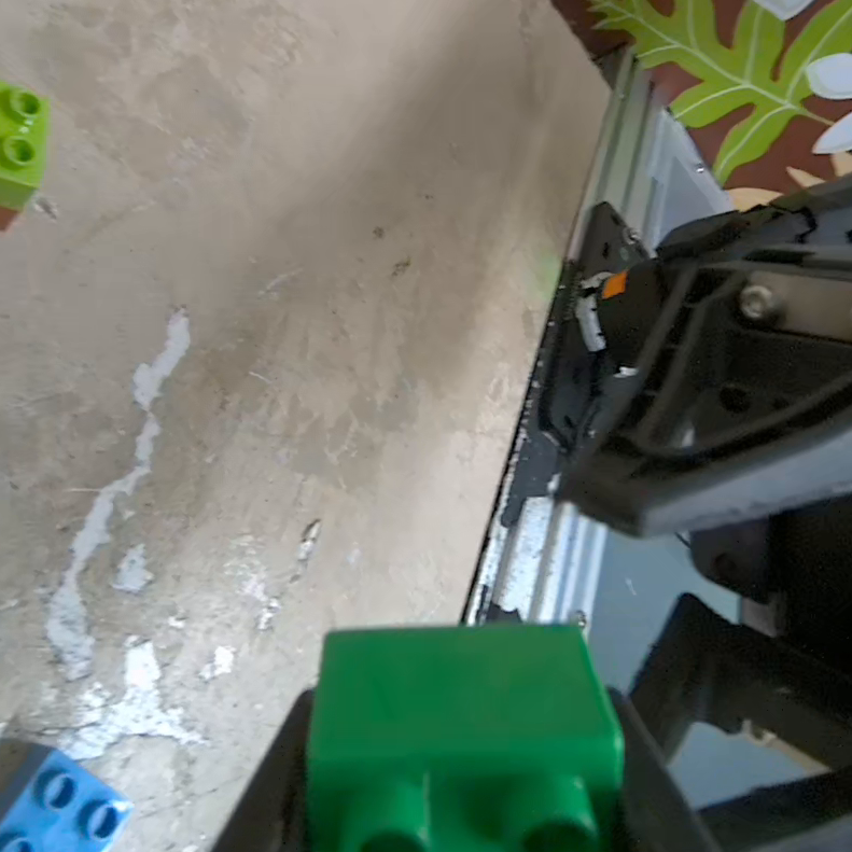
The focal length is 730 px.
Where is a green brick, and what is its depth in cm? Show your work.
Location: (464, 726)
Edges: (308, 802), (617, 802)
Apparent span = 617 - 308 = 309 px
Real span ≈ 3.1 cm
Distance from the camera = focal length · real span / apparent span = 730 · 3.1 / 309 = 7.3 cm
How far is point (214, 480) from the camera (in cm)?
28.9
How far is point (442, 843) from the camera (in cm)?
7.3
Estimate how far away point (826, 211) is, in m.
0.402
